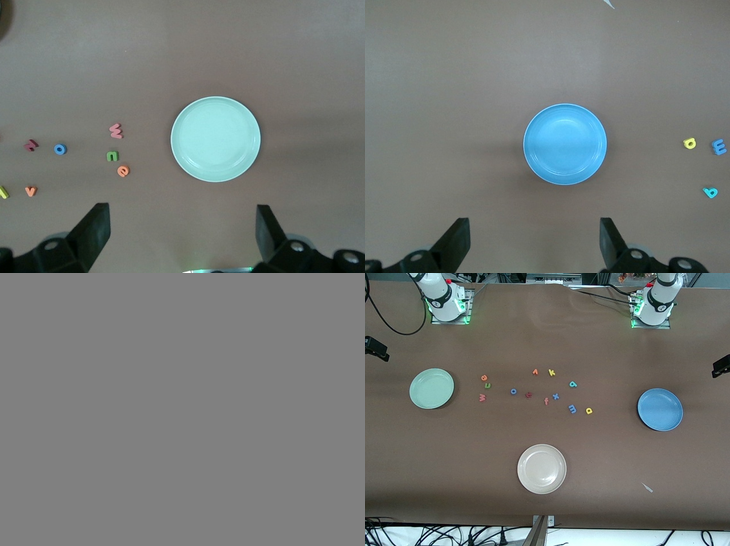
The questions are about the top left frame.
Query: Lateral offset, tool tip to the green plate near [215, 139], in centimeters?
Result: 4.7 cm to the right
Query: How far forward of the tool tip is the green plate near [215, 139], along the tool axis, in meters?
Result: about 0.406 m
